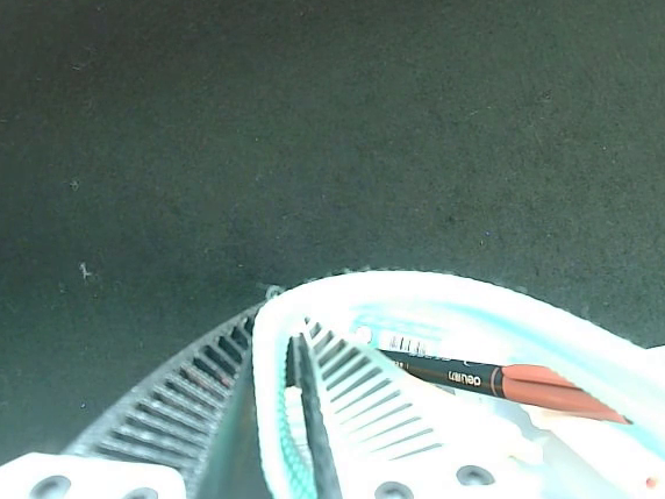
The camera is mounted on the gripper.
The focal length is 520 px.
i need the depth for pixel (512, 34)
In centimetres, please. Its depth is about 25.7 cm.
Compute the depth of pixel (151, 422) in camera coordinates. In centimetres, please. Somewhere near 8.6 cm.
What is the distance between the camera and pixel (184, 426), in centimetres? Its depth is about 8.7 cm.
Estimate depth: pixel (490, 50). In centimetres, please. It's 25.8 cm away.
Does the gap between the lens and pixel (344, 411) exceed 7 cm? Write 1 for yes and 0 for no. 1
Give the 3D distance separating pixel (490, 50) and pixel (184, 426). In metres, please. I get 0.236 m.
